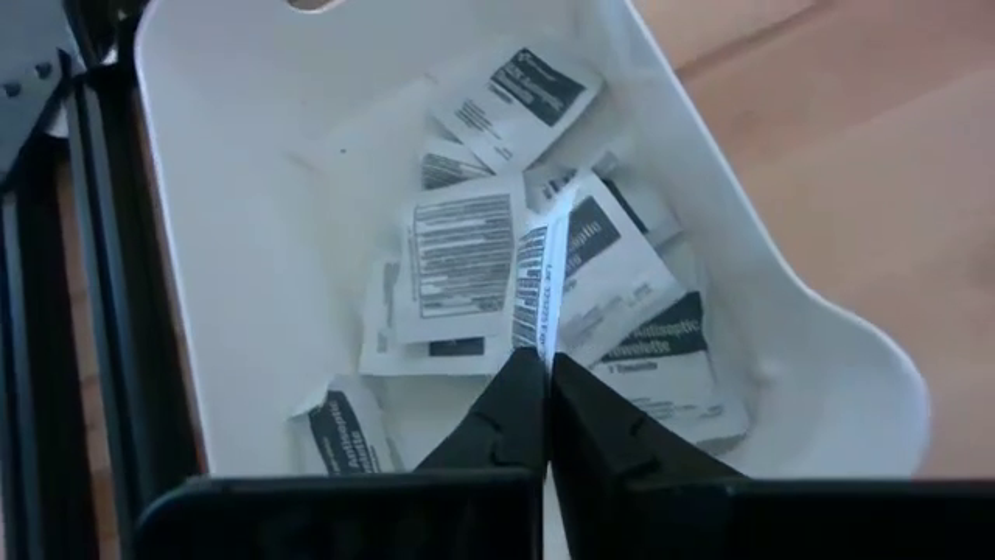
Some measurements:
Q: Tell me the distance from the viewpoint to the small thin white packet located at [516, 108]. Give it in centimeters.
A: I'd say 19 centimeters.
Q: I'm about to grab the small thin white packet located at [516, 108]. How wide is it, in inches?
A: About 2 inches across.
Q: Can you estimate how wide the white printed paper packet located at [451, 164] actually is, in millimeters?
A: 21 millimeters or so.
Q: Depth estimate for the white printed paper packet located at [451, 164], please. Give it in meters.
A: Somewhere near 0.19 meters.
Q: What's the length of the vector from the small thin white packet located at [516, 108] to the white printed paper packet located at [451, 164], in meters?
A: That's roughly 0.03 meters.
